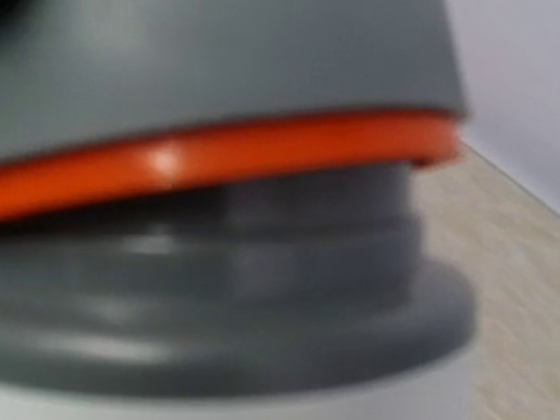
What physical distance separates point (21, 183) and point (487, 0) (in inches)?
25.01

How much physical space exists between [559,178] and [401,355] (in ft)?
2.024

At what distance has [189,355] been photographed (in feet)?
0.162

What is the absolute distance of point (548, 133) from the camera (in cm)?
62.9

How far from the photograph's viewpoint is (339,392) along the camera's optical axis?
0.170 feet

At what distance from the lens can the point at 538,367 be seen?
459mm

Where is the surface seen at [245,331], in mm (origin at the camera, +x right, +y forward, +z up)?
(-2, 51, -8)

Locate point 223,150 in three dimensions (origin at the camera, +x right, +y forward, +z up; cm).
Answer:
(-0.4, 5.0, 0.4)

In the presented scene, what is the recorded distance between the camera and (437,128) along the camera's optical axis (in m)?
0.062

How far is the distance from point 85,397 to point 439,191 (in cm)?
54.2

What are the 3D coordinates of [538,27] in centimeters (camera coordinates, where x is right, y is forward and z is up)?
(20.5, 60.9, 14.2)

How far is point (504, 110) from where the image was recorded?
0.649 metres

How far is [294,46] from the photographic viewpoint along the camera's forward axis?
1.98 inches

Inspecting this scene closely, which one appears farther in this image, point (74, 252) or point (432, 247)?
point (432, 247)

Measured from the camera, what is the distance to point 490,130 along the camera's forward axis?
0.665 meters

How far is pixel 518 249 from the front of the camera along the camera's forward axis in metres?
0.548

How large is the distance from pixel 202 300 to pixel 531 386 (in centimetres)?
42.8

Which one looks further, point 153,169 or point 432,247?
point 432,247

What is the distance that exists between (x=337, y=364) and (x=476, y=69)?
640mm

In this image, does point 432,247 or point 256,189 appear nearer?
point 256,189
